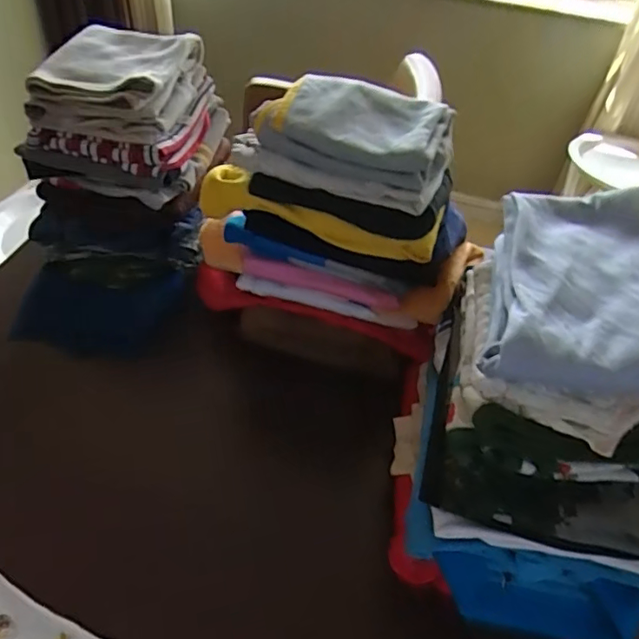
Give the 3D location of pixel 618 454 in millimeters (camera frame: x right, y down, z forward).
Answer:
(244, 110, 450)

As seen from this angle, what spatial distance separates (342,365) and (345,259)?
0.602 ft

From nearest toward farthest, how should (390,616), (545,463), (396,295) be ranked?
(545,463), (396,295), (390,616)

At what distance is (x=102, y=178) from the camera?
0.759 metres

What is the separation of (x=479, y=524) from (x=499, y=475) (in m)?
0.050

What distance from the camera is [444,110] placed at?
65.4 centimetres

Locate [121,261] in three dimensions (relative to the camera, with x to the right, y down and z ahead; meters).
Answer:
(-0.293, -0.086, 0.816)

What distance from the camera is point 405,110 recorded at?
2.143 ft

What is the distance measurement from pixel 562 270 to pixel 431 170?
210 mm

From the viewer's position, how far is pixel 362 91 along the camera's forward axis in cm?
65.2

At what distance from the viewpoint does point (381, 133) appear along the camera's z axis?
612 millimetres

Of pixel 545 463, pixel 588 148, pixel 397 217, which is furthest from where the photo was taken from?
pixel 588 148

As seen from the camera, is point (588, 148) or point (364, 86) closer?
point (364, 86)

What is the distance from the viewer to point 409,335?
0.743 m

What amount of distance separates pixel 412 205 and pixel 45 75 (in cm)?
53.2

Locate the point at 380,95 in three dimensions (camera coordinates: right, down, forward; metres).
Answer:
(0.072, -0.265, 0.652)

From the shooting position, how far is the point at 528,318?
0.408 m

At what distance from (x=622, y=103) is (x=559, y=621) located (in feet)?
6.736

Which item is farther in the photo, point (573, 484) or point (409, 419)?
point (409, 419)

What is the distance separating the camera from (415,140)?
594 mm

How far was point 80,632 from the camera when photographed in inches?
20.50

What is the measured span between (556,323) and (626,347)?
4.9 centimetres

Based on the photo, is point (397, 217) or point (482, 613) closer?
point (482, 613)
